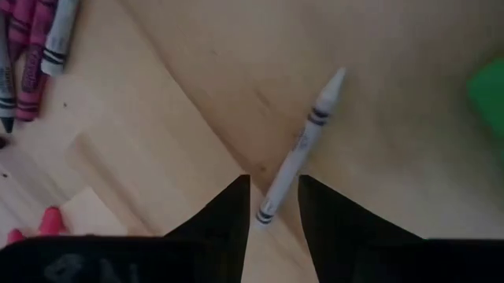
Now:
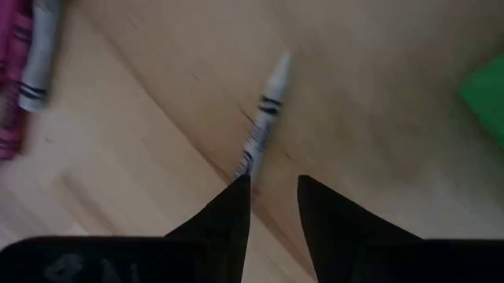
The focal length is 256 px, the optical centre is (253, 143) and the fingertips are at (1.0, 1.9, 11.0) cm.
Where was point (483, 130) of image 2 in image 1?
[484, 126]
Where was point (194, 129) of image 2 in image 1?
[211, 108]
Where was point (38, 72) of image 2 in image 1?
[60, 38]
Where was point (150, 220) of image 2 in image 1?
[160, 192]
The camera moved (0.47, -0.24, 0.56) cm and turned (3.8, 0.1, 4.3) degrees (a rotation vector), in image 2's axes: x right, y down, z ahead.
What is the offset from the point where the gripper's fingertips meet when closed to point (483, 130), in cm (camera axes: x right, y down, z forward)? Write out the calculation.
Match in image 1: (484, 126)
Lens distortion: small
Without the rotation = (484, 126) rotated by (-3.8, -0.1, -4.3) degrees = (481, 126)
Parallax in y = 126 - 130 = -4 px, too small to triangulate
Depth by eye ≈ 10.4 cm
Right of the camera ≈ 9.5 cm
Down from the camera ≈ -0.5 cm
Offset = (right, down, depth) - fingertips = (9.5, -0.5, 10.4) - (1.0, 1.9, 11.0) = (8.5, -2.4, -0.6) cm
Between the fingers? no
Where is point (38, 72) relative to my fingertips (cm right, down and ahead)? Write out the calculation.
Match in image 1: (60, 38)
Lens distortion: small
Without the rotation = (60, 38) rotated by (-3.8, -0.1, -4.3) degrees = (57, 71)
Parallax in x = 57 - 38 = 19 px
Pixels from centre = 57 - 253 = -196 px
Depth = (focal length × move right - pixels from centre × move ahead) / parallax = (256 × 0.47 - (-196) × 0.56) / 19 = (120.32 - (-109.76)) / 19 = 230.08 / 19 = 12.1 cm
Right of the camera = (x - centre x) × depth / focal length = (38 - 253) × 12.1 / 256 = -10.2 cm
Down from the camera = (y - centre y) × depth / focal length = (72 - 143) × 12.1 / 256 = -3.4 cm
Offset = (right, down, depth) - fingertips = (-10.2, -3.4, 12.1) - (1.0, 1.9, 11.0) = (-11.2, -5.3, 1.1) cm
Between the fingers? no
